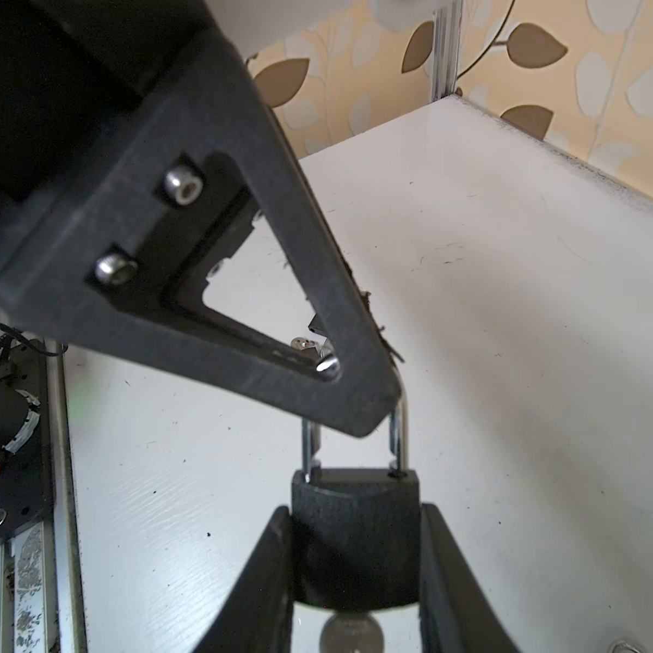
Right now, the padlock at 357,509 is 0.014m from the gripper tips.
